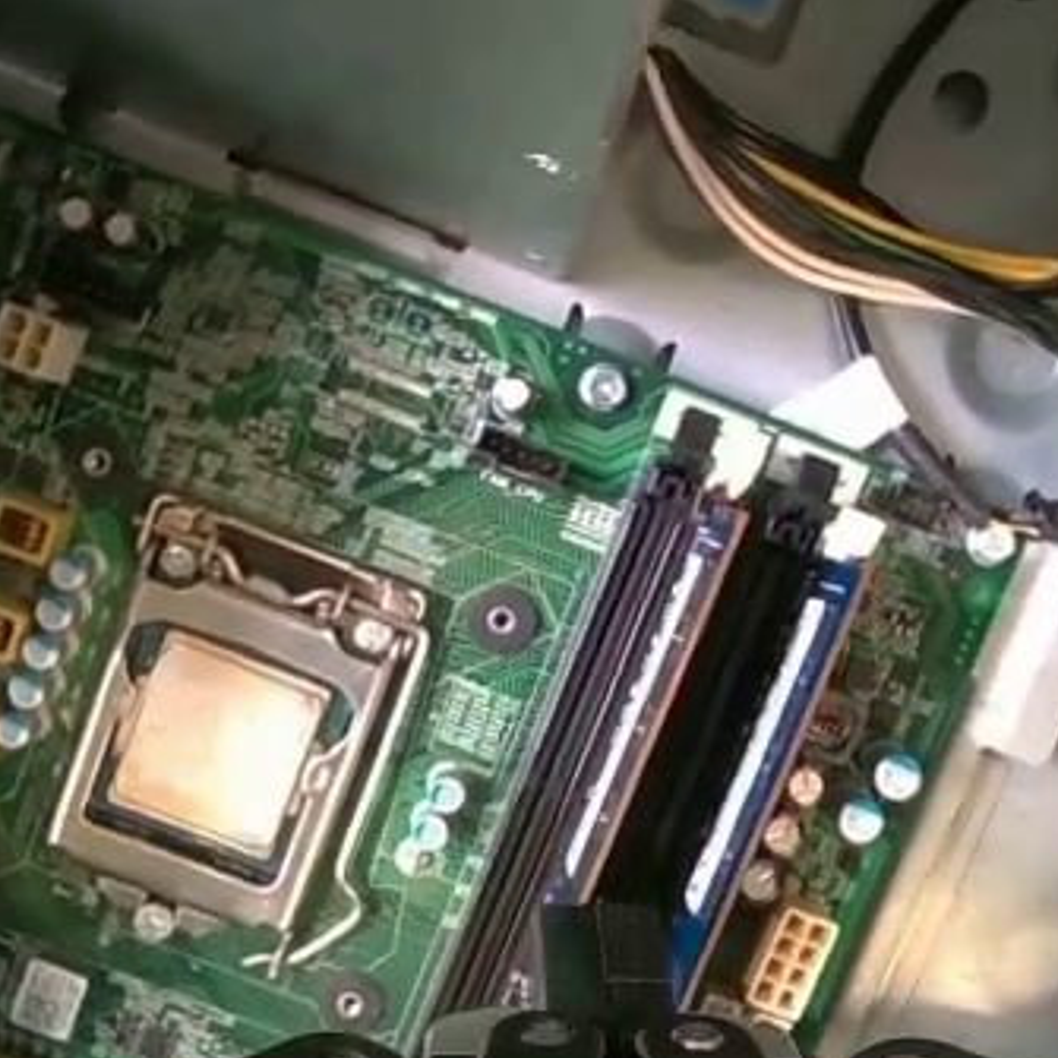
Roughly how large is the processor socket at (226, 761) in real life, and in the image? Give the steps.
True span ≈ 6.7 cm
Opposite edges: (178, 901), (303, 543)
Apparent span = √((303 - 178)² + (901 - 543)²) = 379 px
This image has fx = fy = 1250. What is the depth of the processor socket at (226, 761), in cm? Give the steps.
Depth = focal length · true span / apparent span = 1250 · 6.7 / 379 = 22.1 cm
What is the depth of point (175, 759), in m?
0.22
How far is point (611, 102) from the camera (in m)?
0.12
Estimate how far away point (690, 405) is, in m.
0.20
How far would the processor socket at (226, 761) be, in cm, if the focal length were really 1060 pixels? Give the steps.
Depth = focal length · true span / apparent span = 1060 · 6.7 / 379 = 18.7 cm
